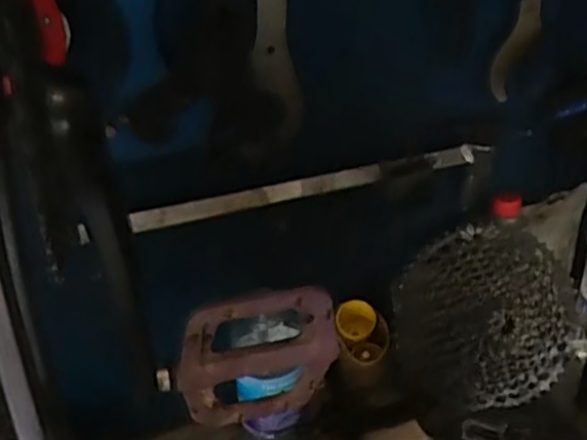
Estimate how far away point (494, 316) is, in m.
0.67
